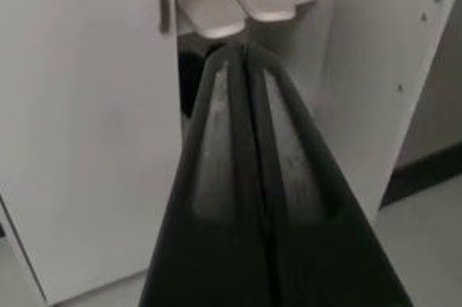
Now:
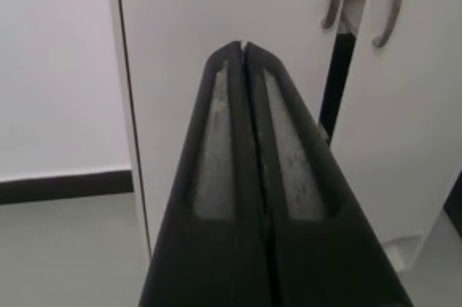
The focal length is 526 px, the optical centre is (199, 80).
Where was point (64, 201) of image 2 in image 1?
out of view
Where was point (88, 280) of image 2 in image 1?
out of view
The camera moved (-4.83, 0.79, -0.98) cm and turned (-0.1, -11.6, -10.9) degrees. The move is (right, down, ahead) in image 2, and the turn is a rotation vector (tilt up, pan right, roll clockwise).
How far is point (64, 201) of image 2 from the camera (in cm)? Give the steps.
Same point in image 1: out of view, so can't triangulate
Depth by eye: about 103.7 cm
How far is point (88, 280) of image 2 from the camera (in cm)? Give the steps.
Same point in image 1: out of view, so can't triangulate
Depth by eye: about 92.8 cm
